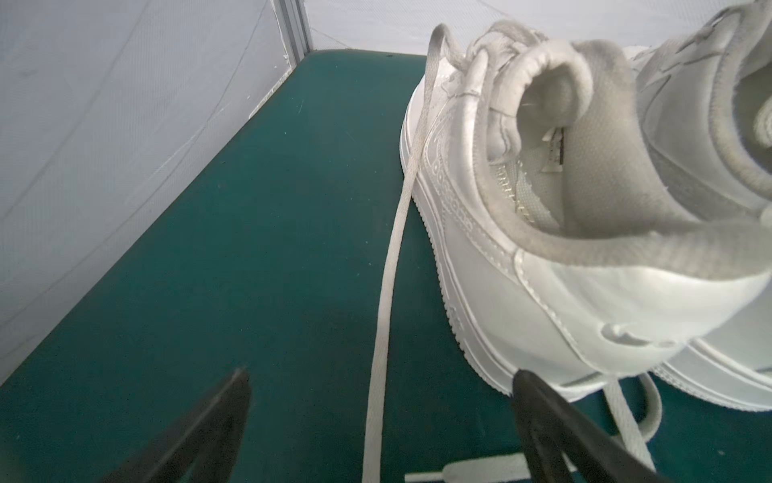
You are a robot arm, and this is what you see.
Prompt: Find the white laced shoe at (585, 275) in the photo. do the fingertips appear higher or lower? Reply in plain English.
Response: In the photo, the fingertips appear lower than the white laced shoe at (585, 275).

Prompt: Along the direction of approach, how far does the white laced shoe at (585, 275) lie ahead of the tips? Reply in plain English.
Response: 6 millimeters in the pointing direction.

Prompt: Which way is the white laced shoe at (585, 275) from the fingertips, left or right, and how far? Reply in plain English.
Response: Maybe 62 millimeters to the right.

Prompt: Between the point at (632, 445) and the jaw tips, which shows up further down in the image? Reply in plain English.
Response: The point at (632, 445) is further down in the image.

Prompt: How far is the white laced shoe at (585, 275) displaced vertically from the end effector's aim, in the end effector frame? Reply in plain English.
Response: Shift 40 millimeters up to line up.

